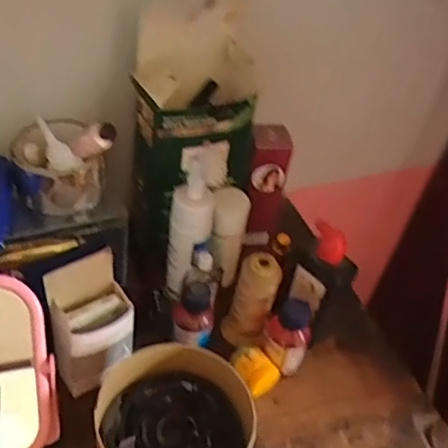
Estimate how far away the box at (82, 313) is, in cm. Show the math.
Endpoints: (52, 270), (98, 386)
Physical span: about 12.8 cm
Span in the image = sqrt((98 - 52)^2 + (386 - 270)^2) = 125 px
Focal length: about 560 px
Depth = focal length * physical span / span in the image = 560 * 12.8 / 125 = 57.3 cm
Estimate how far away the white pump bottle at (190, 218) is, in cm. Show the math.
Endpoints: (189, 161), (177, 298)
Physical span: about 15.6 cm
Span in the image = sqrt((189 - 177)^2 + (298 - 161)^2) = 138 px
Depth = focal length * physical span / span in the image = 560 * 15.6 / 138 = 63.3 cm
